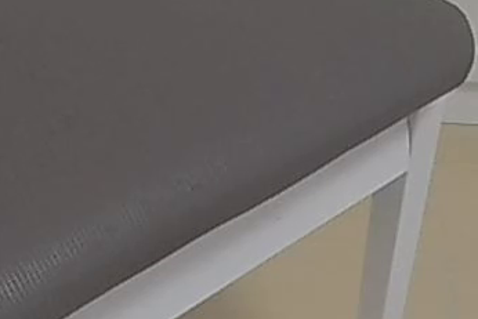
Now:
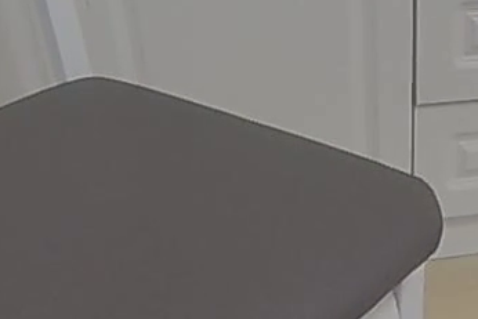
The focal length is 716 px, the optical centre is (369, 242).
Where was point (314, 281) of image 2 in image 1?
[326, 88]
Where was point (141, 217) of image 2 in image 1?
[146, 1]
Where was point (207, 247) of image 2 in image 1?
[214, 39]
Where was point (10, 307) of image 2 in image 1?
out of view
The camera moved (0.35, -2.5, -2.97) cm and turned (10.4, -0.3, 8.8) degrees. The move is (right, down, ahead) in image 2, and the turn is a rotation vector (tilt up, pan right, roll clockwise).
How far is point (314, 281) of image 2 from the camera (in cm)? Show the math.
In image 1: (326, 88)
Lens distortion: small
With the camera's turn undone = (326, 88) rotated by (-10.4, 0.3, -8.8) degrees = (318, 228)
Shift in y = 228 − 281 = -53 px
Pixels from centre = 228 − 242 = -14 px
Depth = (focal length × move down − pixels from centre × move ahead) ÷ shift = (716 × (-2.5) − (-14) × (-2.97)) ÷ (-53) = (-1790 − 41.58) ÷ (-53) = -1831.58 ÷ (-53) = 34.6 cm
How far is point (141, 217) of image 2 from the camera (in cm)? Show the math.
In image 1: (146, 1)
Lens distortion: too large to triangulate
Depth by eye ≈ 38.2 cm
